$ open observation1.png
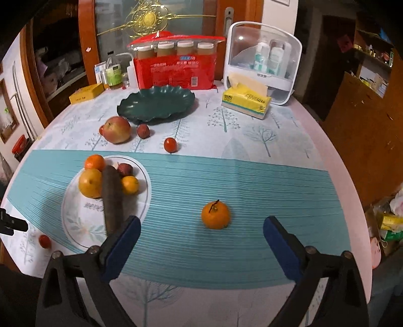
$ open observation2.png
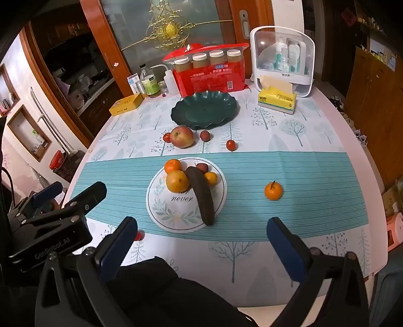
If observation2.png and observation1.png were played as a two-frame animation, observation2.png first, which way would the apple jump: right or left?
left
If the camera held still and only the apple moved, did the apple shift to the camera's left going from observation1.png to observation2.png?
no
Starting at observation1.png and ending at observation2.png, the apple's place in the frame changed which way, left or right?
right
